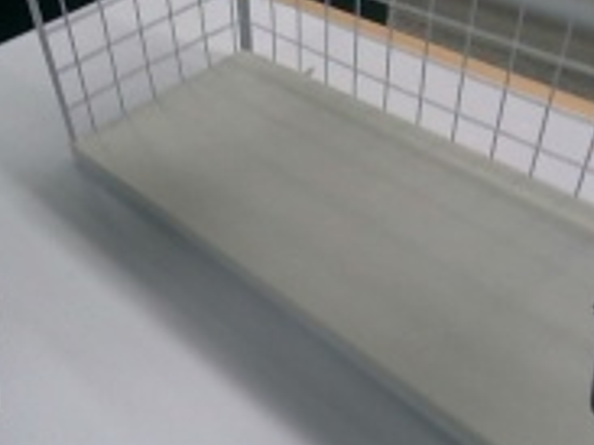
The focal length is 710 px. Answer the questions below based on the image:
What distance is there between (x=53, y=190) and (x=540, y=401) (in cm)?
29.8

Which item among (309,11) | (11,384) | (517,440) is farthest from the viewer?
(309,11)

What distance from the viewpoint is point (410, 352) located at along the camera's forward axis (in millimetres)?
313

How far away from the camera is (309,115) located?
45.0cm

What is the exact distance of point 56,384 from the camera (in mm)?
323

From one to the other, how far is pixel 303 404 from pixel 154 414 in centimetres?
6.7

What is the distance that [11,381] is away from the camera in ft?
1.06

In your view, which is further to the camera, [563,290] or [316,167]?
[316,167]

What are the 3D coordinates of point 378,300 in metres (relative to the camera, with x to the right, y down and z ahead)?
(0.037, 0.037, 0.336)

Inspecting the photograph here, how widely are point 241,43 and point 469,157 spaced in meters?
0.20

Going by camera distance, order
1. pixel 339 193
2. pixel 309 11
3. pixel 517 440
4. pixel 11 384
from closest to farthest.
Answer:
pixel 517 440
pixel 11 384
pixel 339 193
pixel 309 11

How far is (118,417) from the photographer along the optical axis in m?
0.31

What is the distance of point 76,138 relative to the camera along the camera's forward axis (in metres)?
0.44

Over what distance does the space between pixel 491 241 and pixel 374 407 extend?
0.351 ft

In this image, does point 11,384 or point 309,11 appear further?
point 309,11

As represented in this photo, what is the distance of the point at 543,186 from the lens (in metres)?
0.39

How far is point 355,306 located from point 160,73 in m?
0.27

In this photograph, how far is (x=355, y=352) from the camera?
1.038ft

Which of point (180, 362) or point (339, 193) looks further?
point (339, 193)

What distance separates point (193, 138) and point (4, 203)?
0.403 ft

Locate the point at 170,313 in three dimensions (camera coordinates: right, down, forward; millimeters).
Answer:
(-65, 46, 353)

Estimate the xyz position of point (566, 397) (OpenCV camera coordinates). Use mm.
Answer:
(108, 71, 294)

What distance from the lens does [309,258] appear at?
1.173ft
